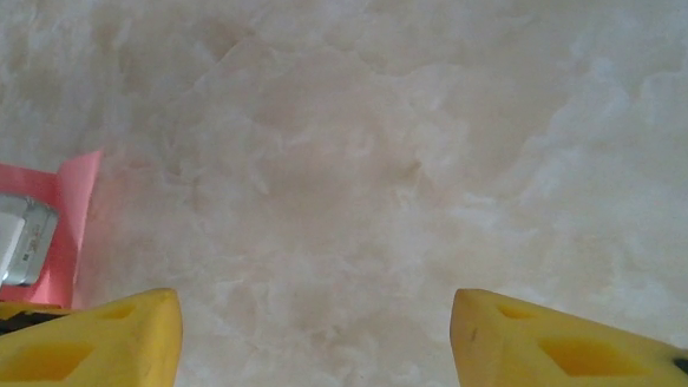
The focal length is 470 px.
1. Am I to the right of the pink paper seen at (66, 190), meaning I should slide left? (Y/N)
Y.
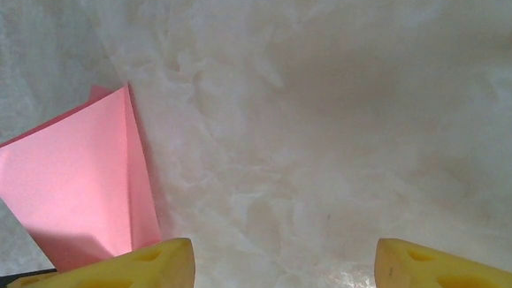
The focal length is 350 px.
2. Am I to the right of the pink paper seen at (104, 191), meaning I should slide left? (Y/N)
Y.
